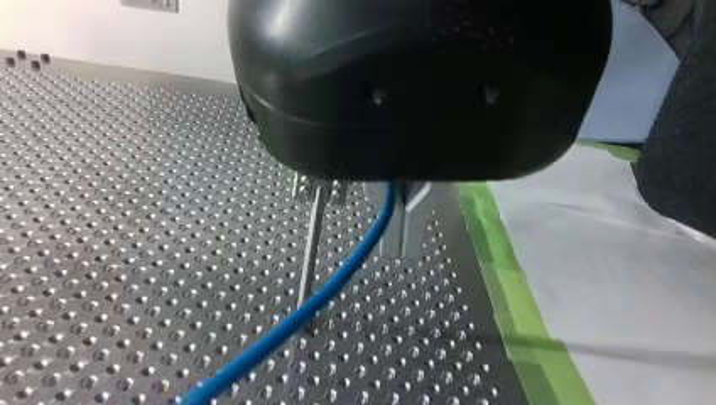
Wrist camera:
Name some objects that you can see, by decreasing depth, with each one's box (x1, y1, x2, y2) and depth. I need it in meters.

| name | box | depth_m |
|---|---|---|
| green tape | [578, 140, 640, 164] | 0.800 |
| white paper sheet | [490, 147, 716, 405] | 0.483 |
| green tape | [459, 184, 594, 405] | 0.372 |
| metal rod | [297, 186, 331, 307] | 0.332 |

